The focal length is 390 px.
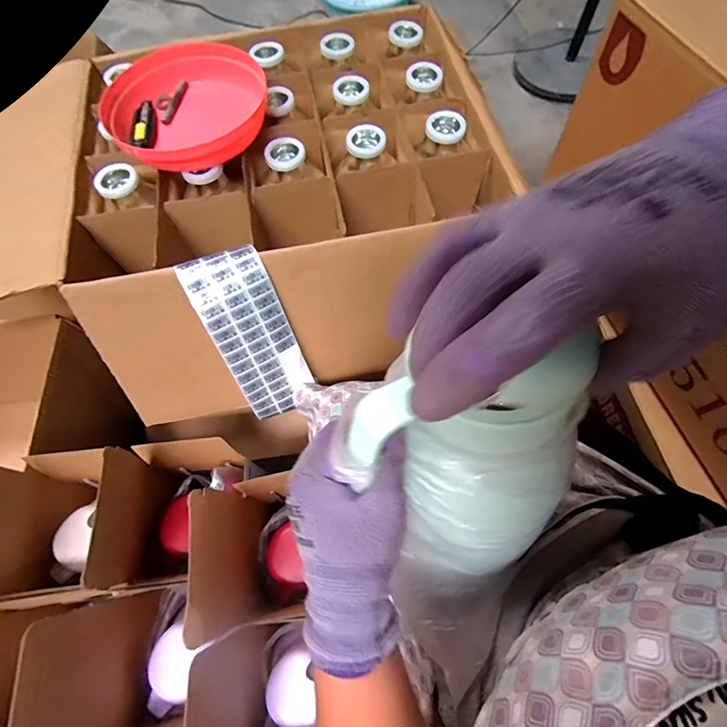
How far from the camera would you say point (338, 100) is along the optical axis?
61.4cm

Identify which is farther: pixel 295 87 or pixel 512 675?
pixel 295 87

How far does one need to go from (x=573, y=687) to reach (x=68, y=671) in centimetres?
47.7

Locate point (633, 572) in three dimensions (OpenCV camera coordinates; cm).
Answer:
(15.6, 12.0, 22.6)

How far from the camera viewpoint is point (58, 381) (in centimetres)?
59.3

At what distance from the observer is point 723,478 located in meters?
0.50

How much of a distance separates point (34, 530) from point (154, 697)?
279 millimetres

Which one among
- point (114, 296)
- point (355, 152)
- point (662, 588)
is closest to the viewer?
point (662, 588)

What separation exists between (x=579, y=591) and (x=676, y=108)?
20.03 inches

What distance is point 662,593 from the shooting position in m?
0.20

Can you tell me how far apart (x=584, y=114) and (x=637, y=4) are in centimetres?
12.4

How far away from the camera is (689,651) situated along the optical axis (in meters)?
0.17

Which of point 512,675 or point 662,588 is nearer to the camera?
point 662,588

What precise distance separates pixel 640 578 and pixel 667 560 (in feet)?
0.07

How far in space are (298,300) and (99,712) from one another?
0.51m

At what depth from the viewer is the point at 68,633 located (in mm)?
405

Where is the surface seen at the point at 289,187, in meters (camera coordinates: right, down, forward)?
(-0.103, -0.245, 0.546)

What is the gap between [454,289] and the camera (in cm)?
14.9

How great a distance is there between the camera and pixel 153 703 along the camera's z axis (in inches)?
18.61

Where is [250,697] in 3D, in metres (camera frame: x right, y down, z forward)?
(-0.129, 0.382, 0.449)

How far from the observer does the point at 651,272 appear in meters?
0.14

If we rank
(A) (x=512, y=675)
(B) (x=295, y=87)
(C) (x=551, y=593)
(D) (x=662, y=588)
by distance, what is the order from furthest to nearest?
(B) (x=295, y=87)
(C) (x=551, y=593)
(A) (x=512, y=675)
(D) (x=662, y=588)

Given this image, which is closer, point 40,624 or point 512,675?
point 512,675
